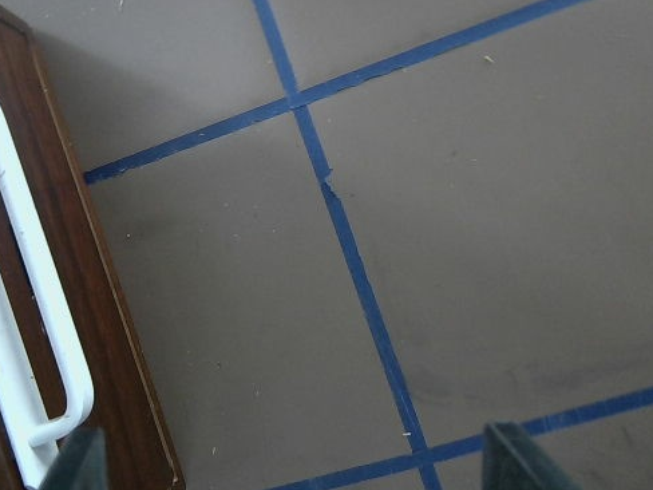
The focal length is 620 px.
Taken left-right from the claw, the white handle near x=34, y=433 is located 103 millimetres left.
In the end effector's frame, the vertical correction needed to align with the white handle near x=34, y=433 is 47 millimetres down.
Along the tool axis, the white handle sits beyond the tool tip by 100 millimetres.
